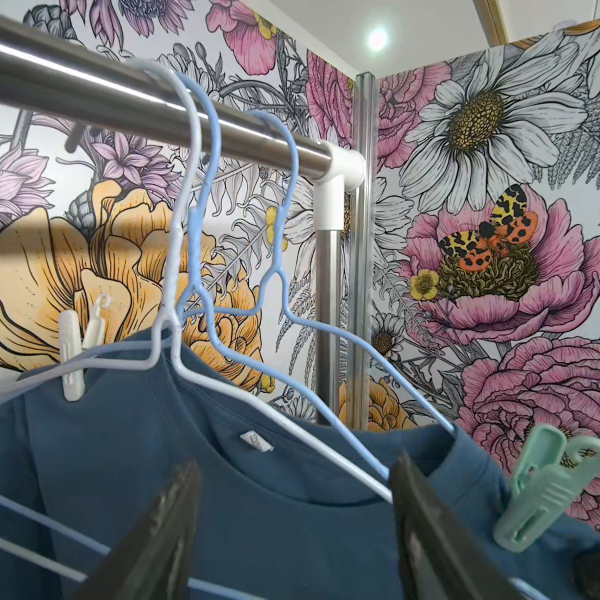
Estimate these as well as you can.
Is pulling the mint green clothespin located at [547, 486] to the left in the photo a way to move it away from the pale clothespin located at [97, 323]? no
Which statement about distance from the camera is true: the pale clothespin located at [97, 323] is nearer or the mint green clothespin located at [547, 486] is nearer? the mint green clothespin is nearer
Left or right: which direction should I push the pale clothespin located at [97, 323] to widen its gap from the photo's centre line? left
Should someone behind the camera, looking the same way, grab the mint green clothespin located at [547, 486] with their right or left hand if they want to reach across their body? left
